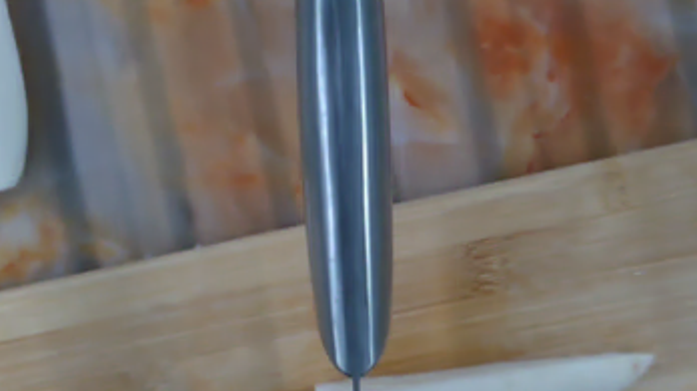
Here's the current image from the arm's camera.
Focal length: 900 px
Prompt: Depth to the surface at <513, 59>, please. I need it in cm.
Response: 35.0 cm.

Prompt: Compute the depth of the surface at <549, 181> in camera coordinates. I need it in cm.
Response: 33.0 cm.

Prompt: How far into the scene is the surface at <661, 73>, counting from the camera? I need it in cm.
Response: 34.5 cm.

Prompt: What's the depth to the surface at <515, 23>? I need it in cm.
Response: 35.1 cm.

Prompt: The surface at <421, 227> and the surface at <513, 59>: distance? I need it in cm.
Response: 7.4 cm.

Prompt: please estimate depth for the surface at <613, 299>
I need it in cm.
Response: 32.5 cm.

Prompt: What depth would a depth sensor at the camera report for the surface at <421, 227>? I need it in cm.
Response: 33.4 cm.

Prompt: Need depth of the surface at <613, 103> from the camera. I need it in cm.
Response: 34.7 cm.

